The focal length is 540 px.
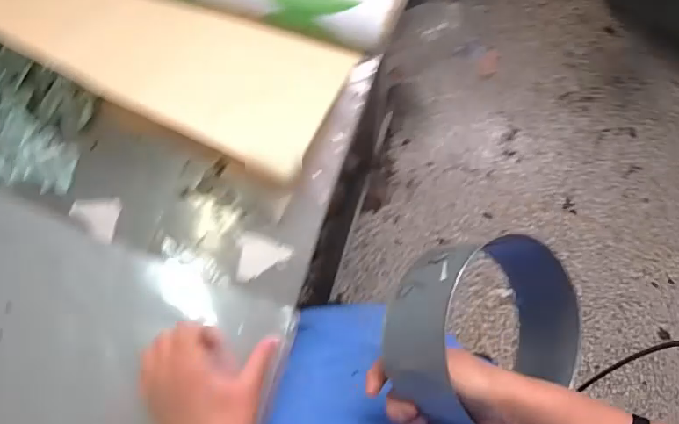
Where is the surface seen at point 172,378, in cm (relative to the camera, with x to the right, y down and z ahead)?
(-14.4, 14.0, 42.7)

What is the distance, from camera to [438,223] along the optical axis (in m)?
1.20

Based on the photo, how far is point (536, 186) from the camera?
1217 mm

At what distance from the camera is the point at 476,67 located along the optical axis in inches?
49.23

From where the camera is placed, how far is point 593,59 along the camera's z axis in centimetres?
128.5

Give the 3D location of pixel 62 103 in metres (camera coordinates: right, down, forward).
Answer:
(-0.320, -0.121, 0.551)

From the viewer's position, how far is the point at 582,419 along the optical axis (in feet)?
1.13

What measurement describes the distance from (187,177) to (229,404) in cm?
23.5

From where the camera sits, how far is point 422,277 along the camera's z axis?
16.59 inches

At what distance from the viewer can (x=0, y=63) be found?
542 mm

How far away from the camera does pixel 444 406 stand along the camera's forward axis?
0.41 meters

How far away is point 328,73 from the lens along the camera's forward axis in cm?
53.5

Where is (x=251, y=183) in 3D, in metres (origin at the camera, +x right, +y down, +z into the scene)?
(-0.086, -0.027, 0.523)
